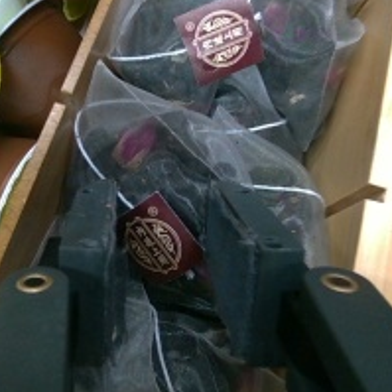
The dark red round tag @ (160, 241) and the point at (117, 95) are four centimetres apart.
In the comparison between the dark red round tag @ (160, 241) and the point at (308, 83), the closer to the camera is the dark red round tag @ (160, 241).
The camera is separated from the point at (123, 125) by eleven centimetres.
